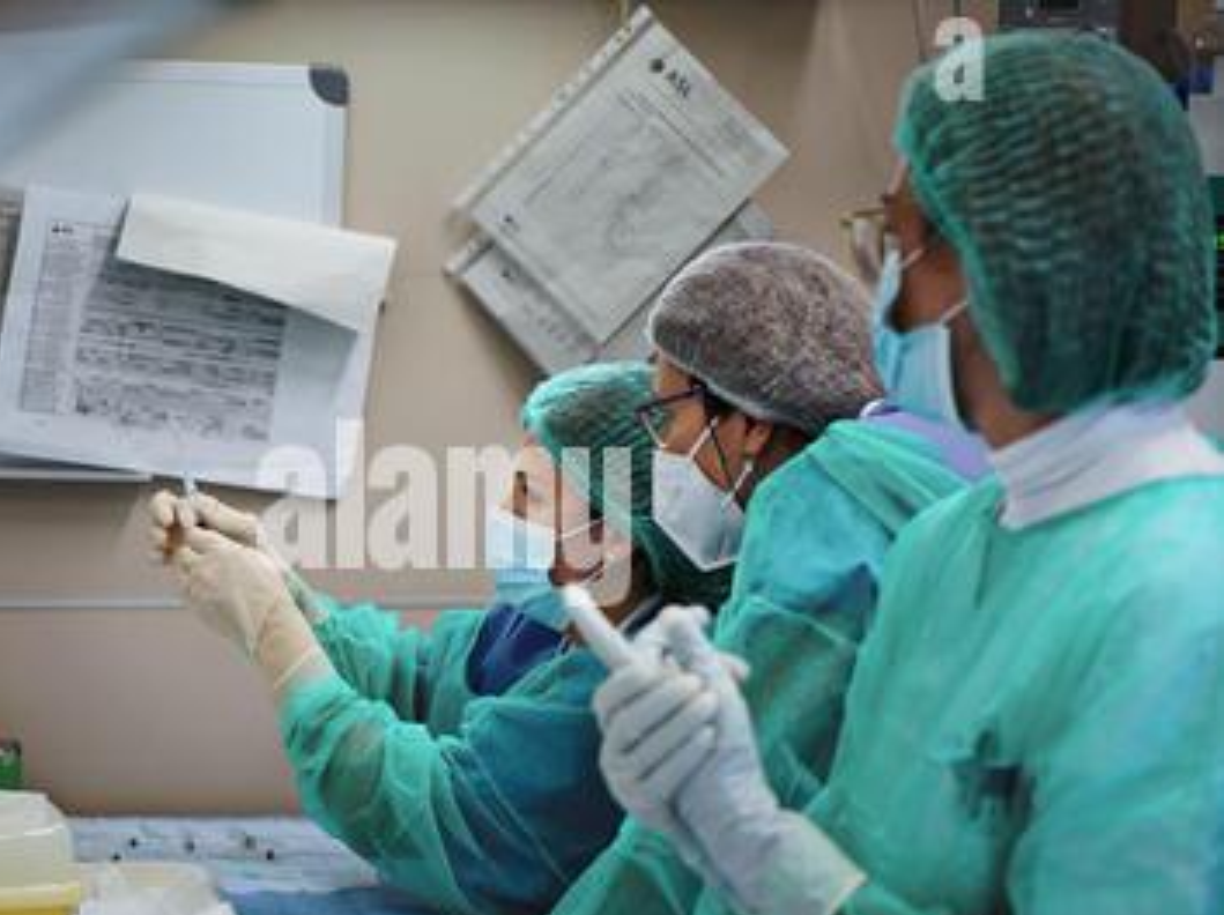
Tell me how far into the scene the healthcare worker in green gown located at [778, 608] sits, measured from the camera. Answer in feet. about 8 feet
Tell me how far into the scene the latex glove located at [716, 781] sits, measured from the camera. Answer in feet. about 7 feet
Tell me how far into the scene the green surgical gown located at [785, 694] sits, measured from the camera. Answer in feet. about 8 feet
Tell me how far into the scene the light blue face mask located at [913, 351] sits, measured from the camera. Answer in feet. about 7 feet
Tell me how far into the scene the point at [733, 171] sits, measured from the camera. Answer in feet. about 11 feet
